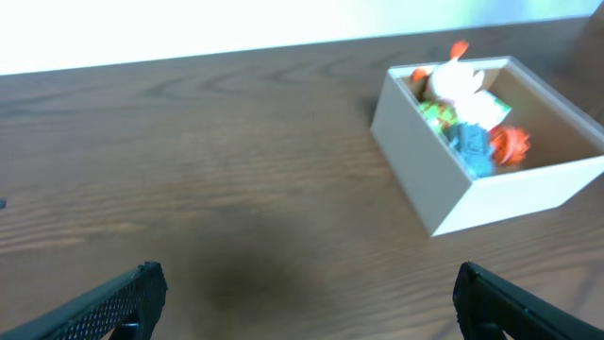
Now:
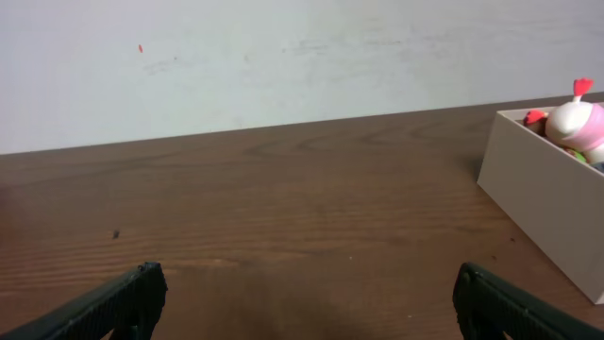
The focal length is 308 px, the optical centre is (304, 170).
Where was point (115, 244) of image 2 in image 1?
[6, 215]
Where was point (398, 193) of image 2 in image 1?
[301, 141]
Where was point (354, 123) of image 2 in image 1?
[264, 55]
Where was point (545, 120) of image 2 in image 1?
[427, 78]
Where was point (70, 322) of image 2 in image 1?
on the gripper
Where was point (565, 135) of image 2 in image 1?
[439, 96]
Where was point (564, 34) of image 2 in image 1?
out of view
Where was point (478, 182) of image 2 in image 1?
[370, 129]
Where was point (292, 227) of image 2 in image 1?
[198, 183]
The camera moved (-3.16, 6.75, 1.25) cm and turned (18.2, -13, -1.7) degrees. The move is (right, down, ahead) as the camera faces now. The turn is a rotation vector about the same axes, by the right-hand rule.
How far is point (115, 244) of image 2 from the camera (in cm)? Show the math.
Match in image 1: (6, 215)
Lens distortion: small
Corrected for the turn = (6, 215) rotated by (-18.2, 13, 1.7) degrees = (98, 298)
Shift in y = 298 − 244 = 54 px
Pixels from centre = 298 − 170 = 128 px
Depth = (focal length × move down − pixels from centre × move ahead) ÷ shift = (308 × 6.75 − 128 × 1.25) ÷ 54 = (2079 − 160) ÷ 54 = 1919 ÷ 54 = 35.5 cm
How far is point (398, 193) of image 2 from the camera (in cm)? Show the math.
Match in image 1: (301, 141)
Lens distortion: small
Corrected for the turn = (301, 141) rotated by (-18.2, 13, 1.7) degrees = (373, 242)
Shift in y = 242 − 193 = 49 px
Pixels from centre = 242 − 170 = 72 px
Depth = (focal length × move down − pixels from centre × move ahead) ÷ shift = (308 × 6.75 − 72 × 1.25) ÷ 49 = (2079 − 90) ÷ 49 = 1989 ÷ 49 = 40.6 cm
